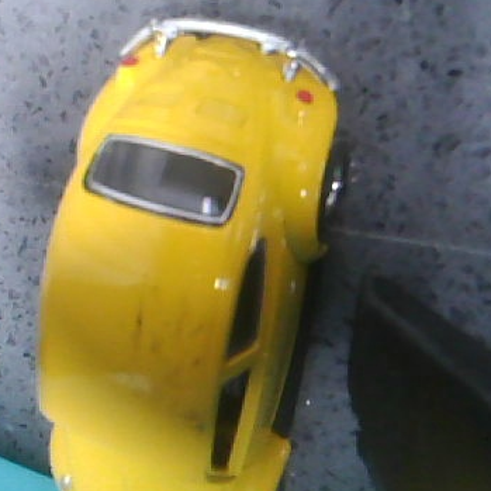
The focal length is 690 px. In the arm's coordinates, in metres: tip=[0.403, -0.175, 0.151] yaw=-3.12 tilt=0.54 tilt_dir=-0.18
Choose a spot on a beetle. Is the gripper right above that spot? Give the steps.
Beetle: pixel (162, 282)
Where the gripper would land: (160, 364)
Offset right in the image ≈ 0.003 m
Offset up in the image ≈ 0.018 m
Image right, in the arm's axes = (cos(yaw), sin(yaw)) = (cos(-3.12), sin(-3.12)) = (-1.000, -0.022)
Image up, in the arm's axes = (-sin(yaw), cos(yaw)) = (0.022, -1.000)
Move = offset right * image right + offset up * image up = 0.003 * (-1.000, -0.022) + 0.018 * (0.022, -1.000) = (-0.003, -0.018) m
Goal = tip + move = (0.403, -0.175) + (-0.003, -0.018) = (0.400, -0.193) m
Distance to move = sqrt((-0.003)^2 + (-0.018)^2) = 0.018 m
Lined up (within 0.02 m)? 0.018 < 0.02, so yes
